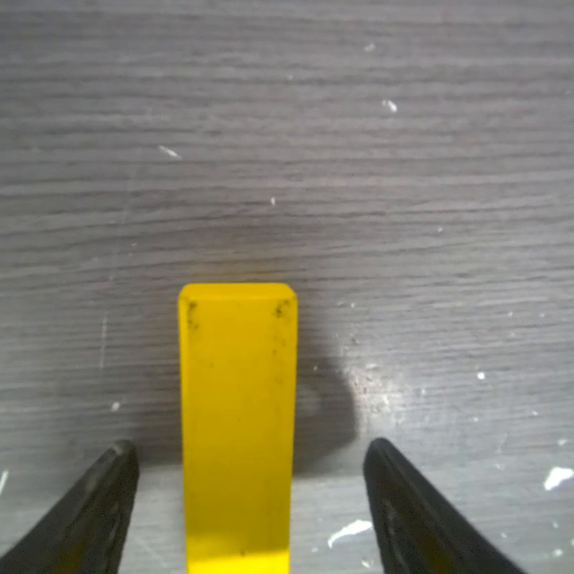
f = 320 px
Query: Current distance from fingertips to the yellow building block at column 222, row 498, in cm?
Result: 1.5 cm
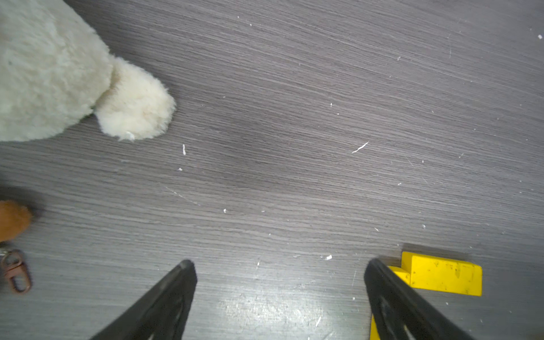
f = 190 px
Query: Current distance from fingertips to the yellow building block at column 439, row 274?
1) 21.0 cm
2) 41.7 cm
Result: 1
